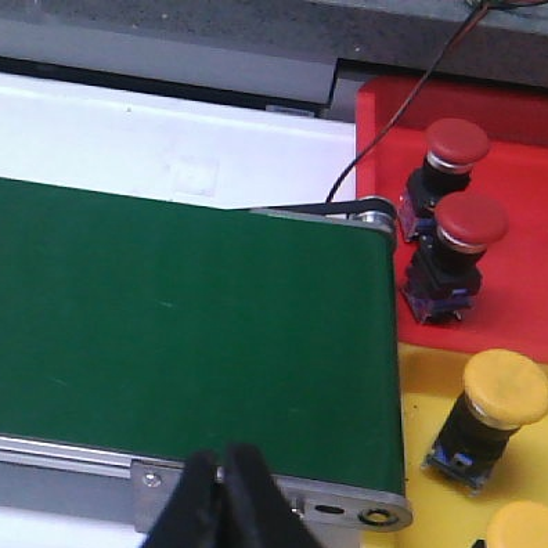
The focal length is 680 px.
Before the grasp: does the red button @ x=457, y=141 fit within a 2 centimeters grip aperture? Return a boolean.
False

